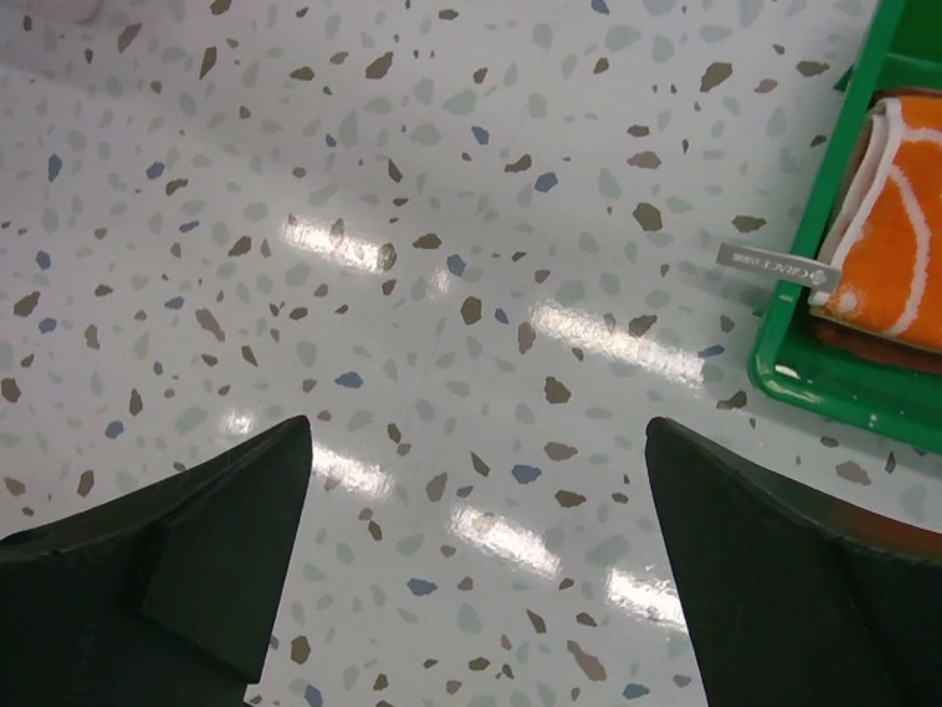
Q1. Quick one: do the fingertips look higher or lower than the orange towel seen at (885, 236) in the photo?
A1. lower

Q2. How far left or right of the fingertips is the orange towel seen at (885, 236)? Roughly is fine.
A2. 208 millimetres to the right

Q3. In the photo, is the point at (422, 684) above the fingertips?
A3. no

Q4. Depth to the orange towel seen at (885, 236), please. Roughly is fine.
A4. 295 millimetres

